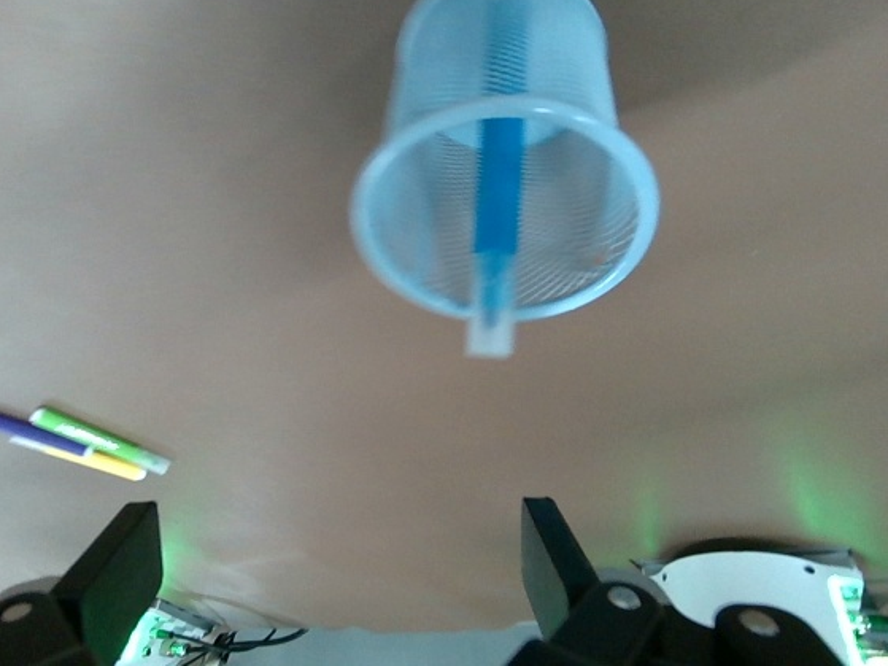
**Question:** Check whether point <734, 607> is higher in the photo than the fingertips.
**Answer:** No.

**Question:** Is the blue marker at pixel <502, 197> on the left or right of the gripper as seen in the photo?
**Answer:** Looks like right.

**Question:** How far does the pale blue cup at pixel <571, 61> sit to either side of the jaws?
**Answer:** That's 0.066 m to the right.

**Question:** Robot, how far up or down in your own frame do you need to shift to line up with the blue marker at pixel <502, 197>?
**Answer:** Looks like 0.084 m up.

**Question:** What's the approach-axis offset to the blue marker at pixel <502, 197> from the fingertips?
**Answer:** 0.061 m in the pointing direction.

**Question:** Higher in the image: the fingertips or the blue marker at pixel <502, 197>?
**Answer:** In the image, the blue marker at pixel <502, 197> appears higher than the fingertips.

